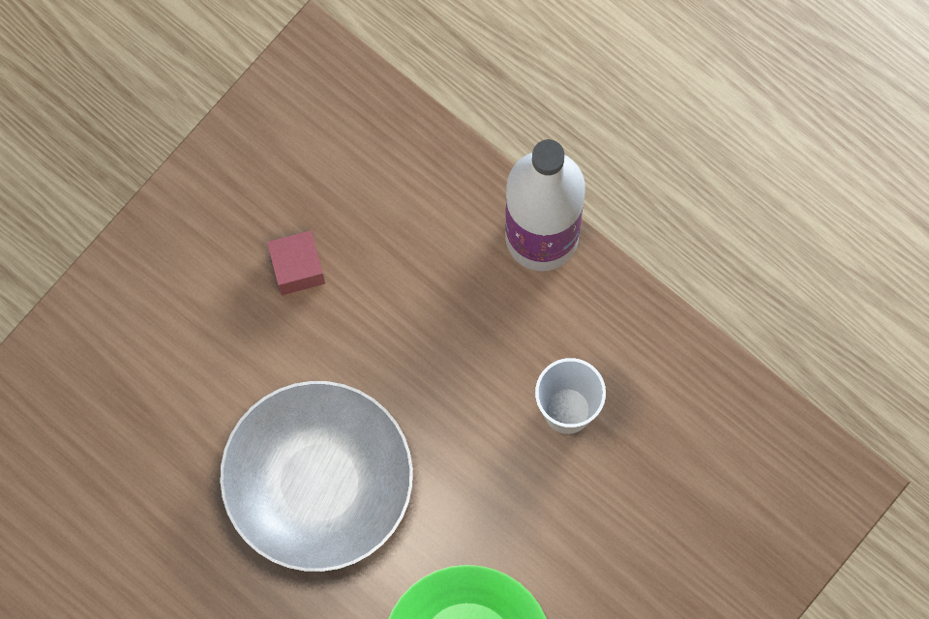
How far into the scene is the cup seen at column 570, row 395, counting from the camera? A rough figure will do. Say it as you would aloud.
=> two hundred sixty-nine centimetres
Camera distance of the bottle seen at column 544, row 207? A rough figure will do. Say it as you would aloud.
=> two hundred fifty-one centimetres
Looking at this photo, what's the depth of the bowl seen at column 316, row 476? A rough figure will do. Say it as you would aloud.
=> two hundred sixty-seven centimetres
